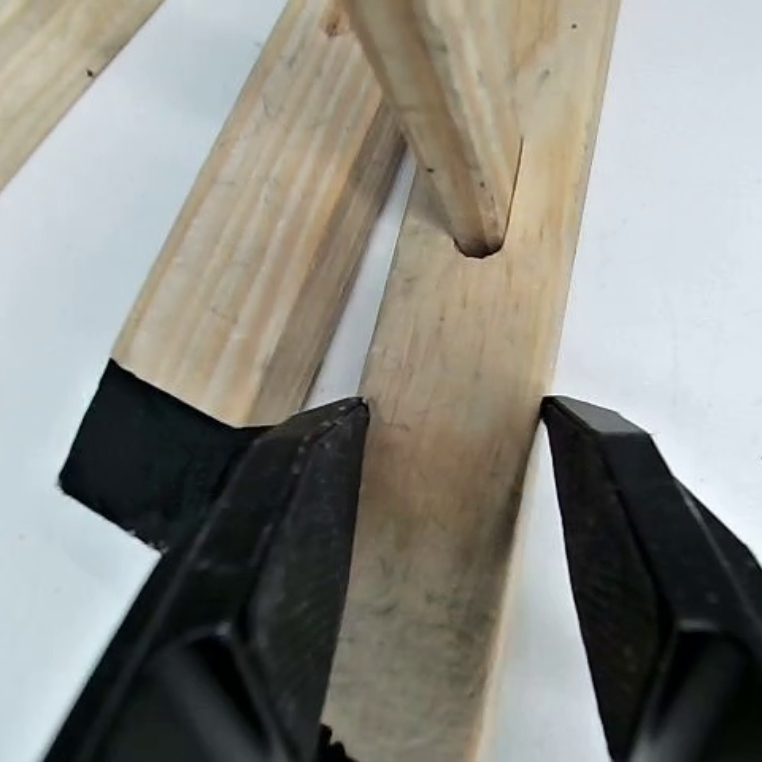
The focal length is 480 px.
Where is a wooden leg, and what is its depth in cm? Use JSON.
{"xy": [464, 345], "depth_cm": 10.0}
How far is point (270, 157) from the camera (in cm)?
11.0
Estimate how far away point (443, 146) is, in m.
0.080
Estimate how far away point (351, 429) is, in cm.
8.9
